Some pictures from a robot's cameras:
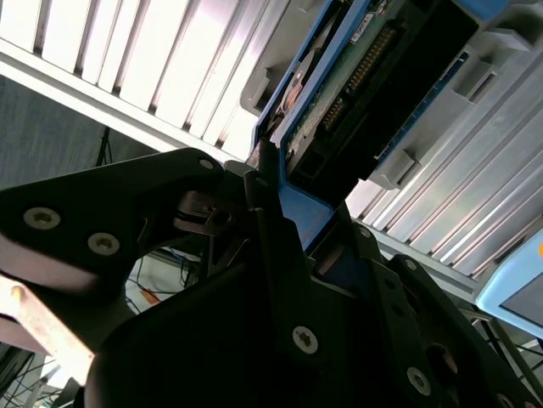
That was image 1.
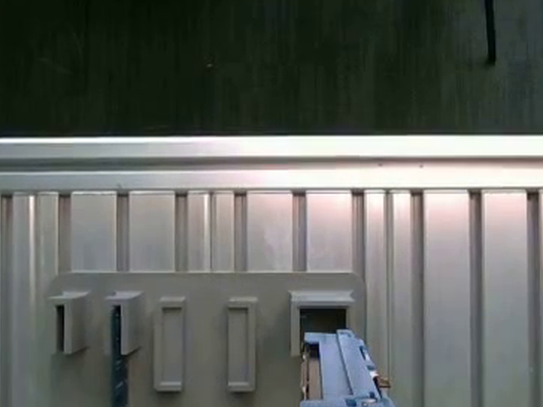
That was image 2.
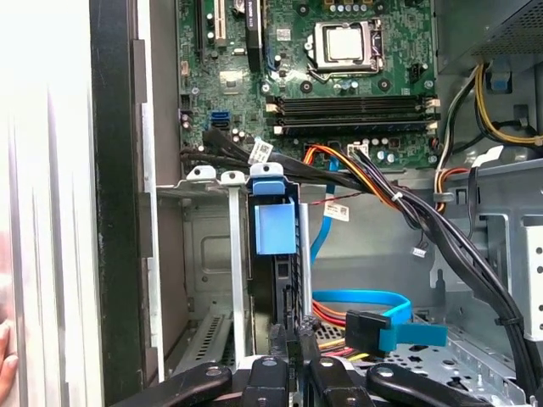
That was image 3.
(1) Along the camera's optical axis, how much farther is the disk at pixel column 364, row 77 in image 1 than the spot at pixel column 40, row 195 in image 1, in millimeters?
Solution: Approximately 38 mm
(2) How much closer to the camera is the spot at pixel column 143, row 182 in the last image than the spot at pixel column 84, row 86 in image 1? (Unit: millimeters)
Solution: 183 mm
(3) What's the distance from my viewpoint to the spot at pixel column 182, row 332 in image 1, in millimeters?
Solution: Approximately 65 mm
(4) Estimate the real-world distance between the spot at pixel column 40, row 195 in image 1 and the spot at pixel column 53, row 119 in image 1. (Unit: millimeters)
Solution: Approximately 1378 mm
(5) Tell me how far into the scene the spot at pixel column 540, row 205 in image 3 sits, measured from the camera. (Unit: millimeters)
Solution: Approximately 206 mm
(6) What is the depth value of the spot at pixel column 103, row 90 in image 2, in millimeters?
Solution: Approximately 1255 mm
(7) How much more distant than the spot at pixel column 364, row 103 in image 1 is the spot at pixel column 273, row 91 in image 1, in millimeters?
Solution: Approximately 221 mm
